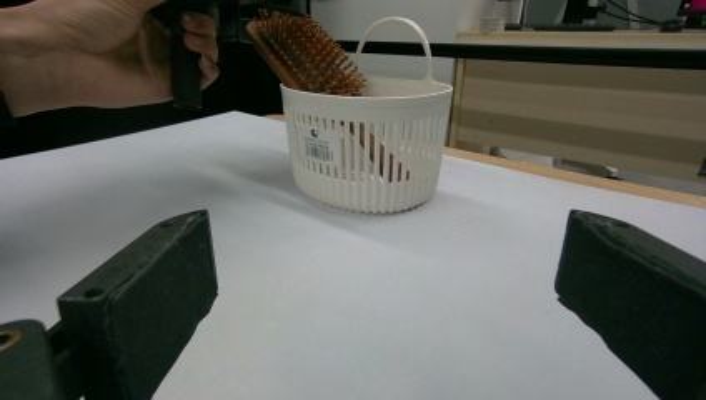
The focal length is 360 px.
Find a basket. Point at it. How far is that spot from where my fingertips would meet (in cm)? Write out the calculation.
Where the fingertips would meet: pixel (380, 220), depth ≈ 11.2 cm
Basket: pixel (367, 139), depth ≈ 28.4 cm
Forward = object depth − fingertip depth = 28.4 − 11.2 = 17.2 cm
Right of the fingertips ≈ 0.3 cm
Down from the fingertips ≈ -5.4 cm
Total distance = √(forward² + right² + down²) = √(17.2² + 0.3² + (-5.4)²) = 18.0 cm
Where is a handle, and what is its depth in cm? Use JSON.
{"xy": [388, 20], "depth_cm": 34.2}
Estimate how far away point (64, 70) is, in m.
0.279
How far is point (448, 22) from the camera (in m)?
1.353
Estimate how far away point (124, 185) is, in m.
0.378
